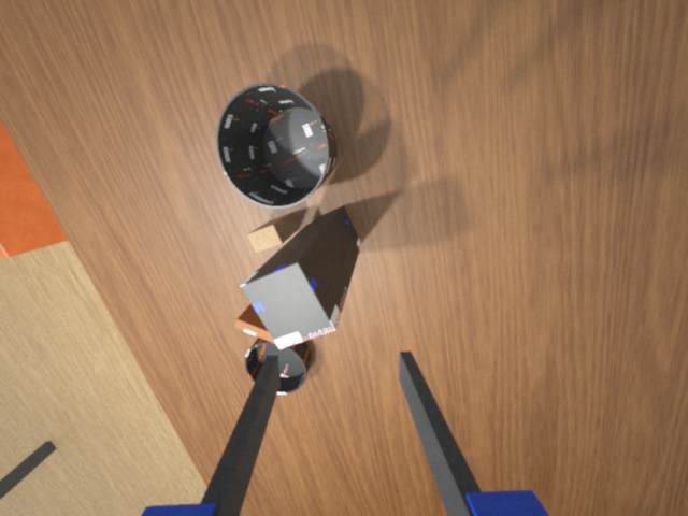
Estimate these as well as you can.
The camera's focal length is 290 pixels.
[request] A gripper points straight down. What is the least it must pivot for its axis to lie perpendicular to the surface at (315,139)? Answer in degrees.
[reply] 0°.
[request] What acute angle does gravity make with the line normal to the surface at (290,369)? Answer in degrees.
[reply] 0°.
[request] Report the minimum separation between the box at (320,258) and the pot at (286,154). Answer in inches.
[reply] 1.3 inches.
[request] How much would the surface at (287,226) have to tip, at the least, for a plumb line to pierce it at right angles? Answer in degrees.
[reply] 90°.
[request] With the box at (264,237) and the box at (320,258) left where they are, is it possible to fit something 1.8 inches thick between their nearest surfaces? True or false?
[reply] False.
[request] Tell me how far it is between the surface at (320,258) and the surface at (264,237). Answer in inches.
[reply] 5.5 inches.
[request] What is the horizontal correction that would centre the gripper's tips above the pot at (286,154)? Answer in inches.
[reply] 5.4 inches.
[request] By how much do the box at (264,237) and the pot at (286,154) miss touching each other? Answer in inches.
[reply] 1.1 inches.
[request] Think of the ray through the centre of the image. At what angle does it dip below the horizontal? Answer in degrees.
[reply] 68°.
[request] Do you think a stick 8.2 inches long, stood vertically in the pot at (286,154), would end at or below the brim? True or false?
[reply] False.
